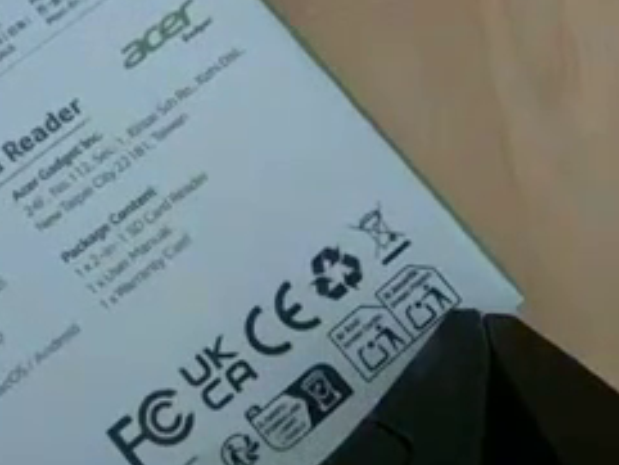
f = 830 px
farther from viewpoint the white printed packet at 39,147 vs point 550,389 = The white printed packet at 39,147.
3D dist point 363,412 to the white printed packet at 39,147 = 2.1 inches.
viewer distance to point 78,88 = 4.4 inches.
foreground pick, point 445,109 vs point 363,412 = Point 363,412.
